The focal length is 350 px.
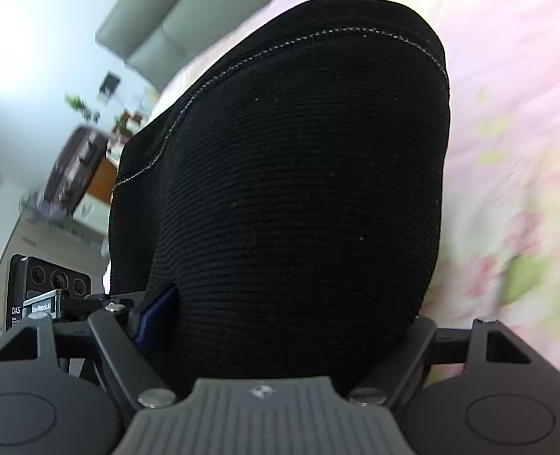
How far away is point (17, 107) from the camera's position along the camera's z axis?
6.206 ft

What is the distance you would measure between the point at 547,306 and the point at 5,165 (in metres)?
3.554

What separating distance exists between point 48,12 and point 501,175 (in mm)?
2016

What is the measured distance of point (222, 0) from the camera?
3.492 ft

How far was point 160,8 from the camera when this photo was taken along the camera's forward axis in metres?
1.185

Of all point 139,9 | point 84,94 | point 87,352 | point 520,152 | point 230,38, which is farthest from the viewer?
point 84,94

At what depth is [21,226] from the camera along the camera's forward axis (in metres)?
2.666

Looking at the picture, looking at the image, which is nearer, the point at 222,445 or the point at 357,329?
the point at 222,445

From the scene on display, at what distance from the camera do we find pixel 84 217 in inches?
84.44

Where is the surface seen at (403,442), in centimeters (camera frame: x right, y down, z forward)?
(2.0, 3.4, 4.7)

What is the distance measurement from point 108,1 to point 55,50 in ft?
1.712

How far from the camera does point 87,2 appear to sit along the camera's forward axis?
127.3cm

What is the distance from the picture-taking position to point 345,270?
0.296 ft

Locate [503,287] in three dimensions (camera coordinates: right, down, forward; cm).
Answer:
(14.7, 4.1, 20.0)

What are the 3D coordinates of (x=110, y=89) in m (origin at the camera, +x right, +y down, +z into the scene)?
(-0.961, -0.780, 1.762)

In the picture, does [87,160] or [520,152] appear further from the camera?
[87,160]

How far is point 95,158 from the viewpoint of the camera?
6.495 feet

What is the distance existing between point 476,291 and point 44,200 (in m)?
2.677

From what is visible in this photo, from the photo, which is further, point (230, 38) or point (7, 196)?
point (7, 196)

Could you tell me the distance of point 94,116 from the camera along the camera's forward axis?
196.2cm

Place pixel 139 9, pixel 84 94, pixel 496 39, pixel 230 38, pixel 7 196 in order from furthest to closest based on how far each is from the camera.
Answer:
pixel 7 196, pixel 84 94, pixel 139 9, pixel 230 38, pixel 496 39

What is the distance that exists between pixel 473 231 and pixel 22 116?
2735 mm

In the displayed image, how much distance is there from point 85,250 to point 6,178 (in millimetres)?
1081
